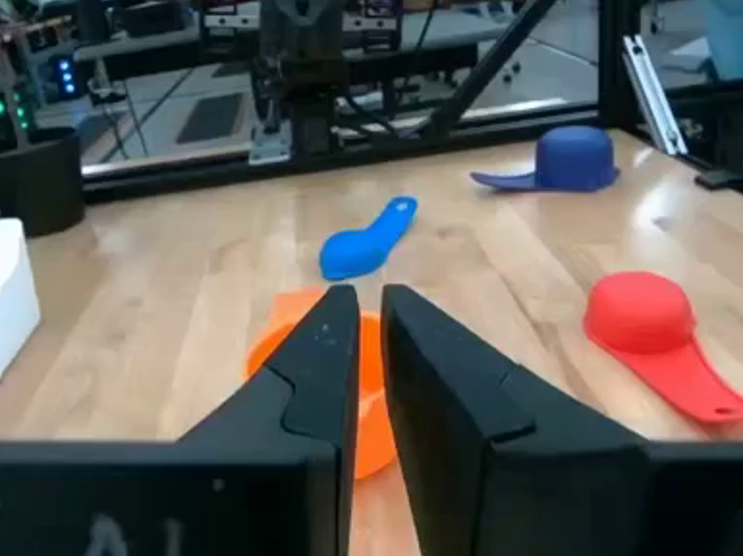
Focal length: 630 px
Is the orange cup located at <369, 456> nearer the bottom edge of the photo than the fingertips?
Yes.
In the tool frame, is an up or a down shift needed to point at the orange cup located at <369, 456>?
Down.
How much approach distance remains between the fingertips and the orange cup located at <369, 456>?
150 mm.
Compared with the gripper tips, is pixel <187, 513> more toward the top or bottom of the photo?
Bottom.
